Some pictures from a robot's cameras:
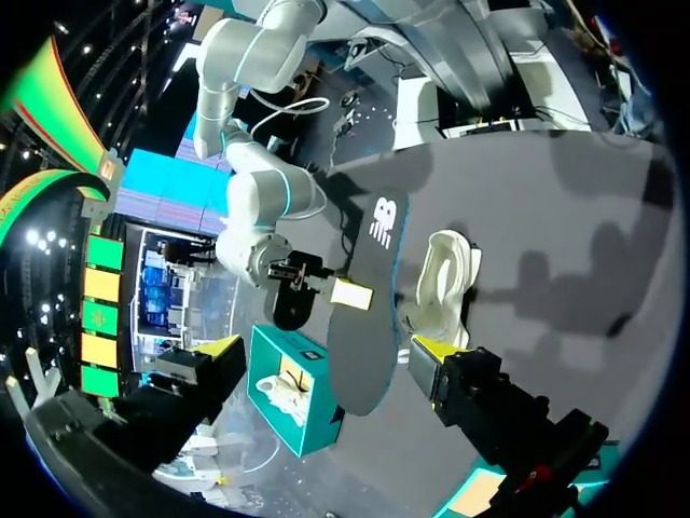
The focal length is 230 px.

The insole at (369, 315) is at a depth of 22.5 cm.
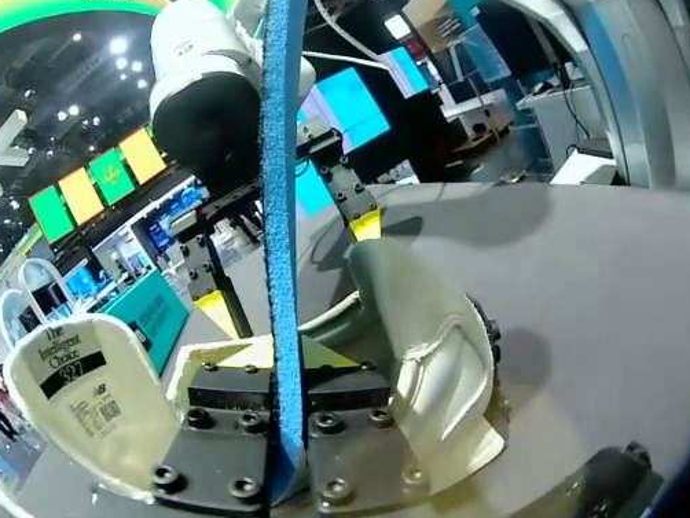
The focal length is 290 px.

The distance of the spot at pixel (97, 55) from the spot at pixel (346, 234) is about 555.8 cm.
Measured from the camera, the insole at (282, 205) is 6.6 cm away.
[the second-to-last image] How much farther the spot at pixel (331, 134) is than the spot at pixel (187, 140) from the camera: 52.6 cm.
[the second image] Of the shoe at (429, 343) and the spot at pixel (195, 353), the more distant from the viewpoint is the spot at pixel (195, 353).
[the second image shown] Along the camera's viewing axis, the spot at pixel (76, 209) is 383.7 cm out.
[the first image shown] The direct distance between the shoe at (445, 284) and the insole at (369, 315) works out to 25.5 cm.
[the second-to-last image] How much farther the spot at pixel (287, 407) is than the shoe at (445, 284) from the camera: 17.9 cm.
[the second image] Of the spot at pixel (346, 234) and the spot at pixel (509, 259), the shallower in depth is the spot at pixel (509, 259).
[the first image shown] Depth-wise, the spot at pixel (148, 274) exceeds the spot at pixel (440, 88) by 357.9 cm.
